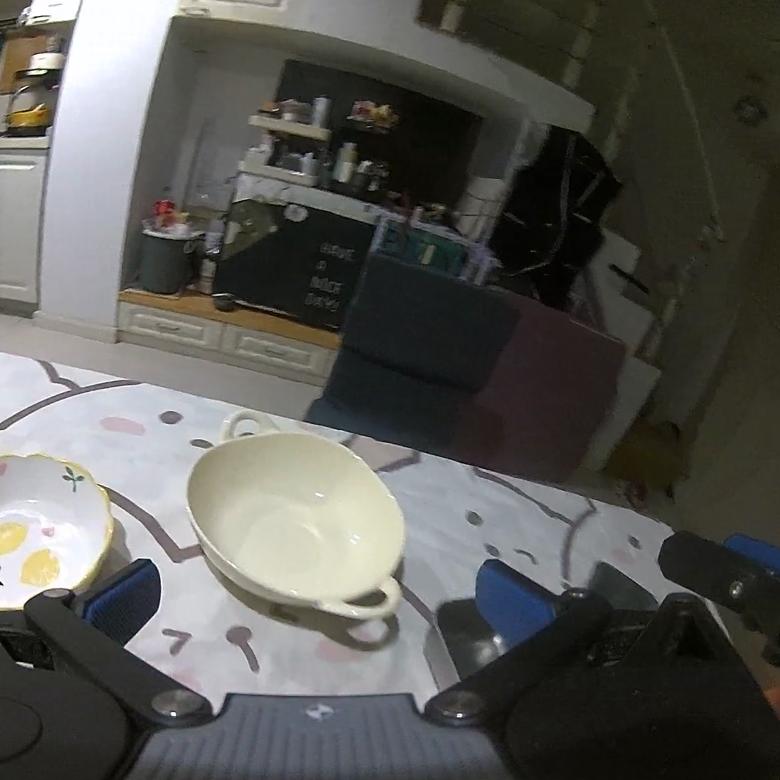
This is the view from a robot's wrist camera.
The cream two-handled bowl located at (292, 515) has a width of 17.4 centimeters.
Looking through the camera, the cream two-handled bowl located at (292, 515) is about 43.2 centimeters away.
The small floral dish located at (22, 527) has a depth from the camera of 32.7 centimeters.
In the real scene, the small floral dish located at (22, 527) and the cream two-handled bowl located at (292, 515) are separated by 23.7 centimeters, point to point.
